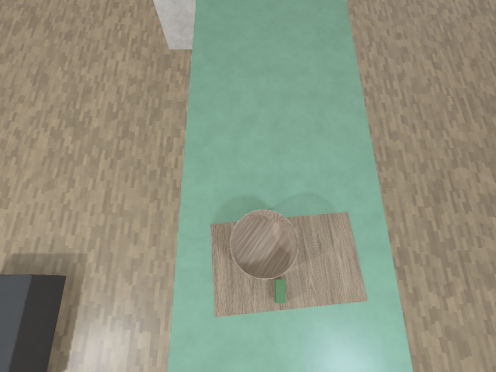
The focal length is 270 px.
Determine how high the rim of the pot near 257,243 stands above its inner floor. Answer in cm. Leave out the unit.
8.1
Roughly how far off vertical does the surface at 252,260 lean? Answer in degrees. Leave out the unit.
90
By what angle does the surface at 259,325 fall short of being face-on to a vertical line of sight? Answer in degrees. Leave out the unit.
0
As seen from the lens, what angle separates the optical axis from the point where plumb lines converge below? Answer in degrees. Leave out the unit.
20
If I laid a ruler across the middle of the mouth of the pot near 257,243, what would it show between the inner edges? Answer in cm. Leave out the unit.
18.7
